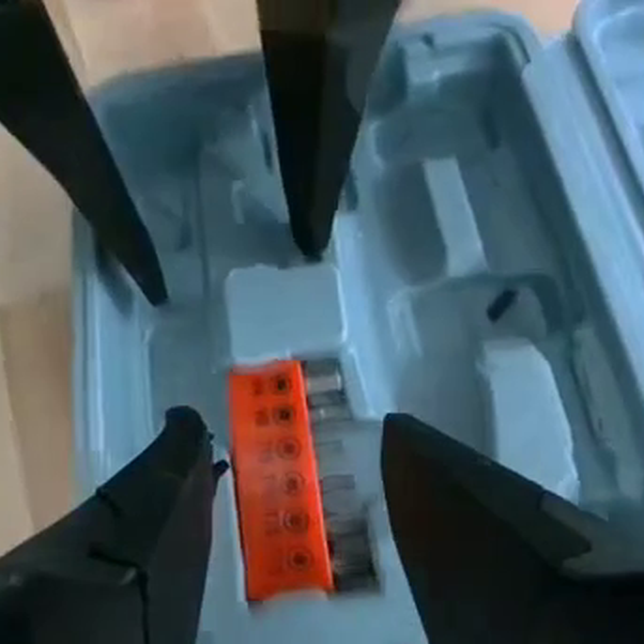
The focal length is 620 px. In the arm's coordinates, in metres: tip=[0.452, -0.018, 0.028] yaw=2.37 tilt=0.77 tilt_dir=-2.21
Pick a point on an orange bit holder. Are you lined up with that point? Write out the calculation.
Orange bit holder: pixel (278, 475)
Spot straight below the gripper: (310, 463)
Gap right in the picture ≈ -0.006 m
Gap up in the picture ≈ -0.003 m
Picture right, in the arm's axes = (cos(yaw), sin(yaw)) = (cos(2.37), sin(2.37)) = (-0.717, 0.697)
Picture up, in the arm's axes = (-sin(yaw), cos(yaw)) = (-0.697, -0.717)
Move = gap right * picture right + gap up * picture up = -0.006 * (-0.717, 0.697) + (-0.003) * (-0.697, -0.717) = (0.006, -0.002) m
New position = tip + move = (0.452, -0.018) + (0.006, -0.002) = (0.458, -0.020) m
Distance to move = sqrt(0.006^2 + (-0.002)^2) = 0.006 m
Lined up (within 0.02 m)? 0.006 < 0.02, so yes
